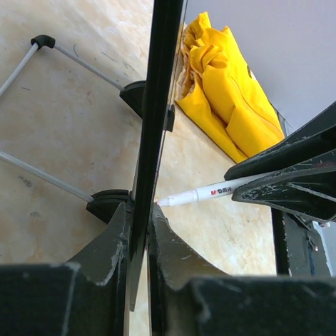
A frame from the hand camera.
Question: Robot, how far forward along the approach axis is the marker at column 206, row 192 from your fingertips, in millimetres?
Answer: The marker at column 206, row 192: 47 mm.

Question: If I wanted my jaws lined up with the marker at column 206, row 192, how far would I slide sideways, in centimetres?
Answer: Should be 4.7 cm right.

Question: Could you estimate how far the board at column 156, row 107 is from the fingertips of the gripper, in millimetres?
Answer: I'd put it at 78 mm.

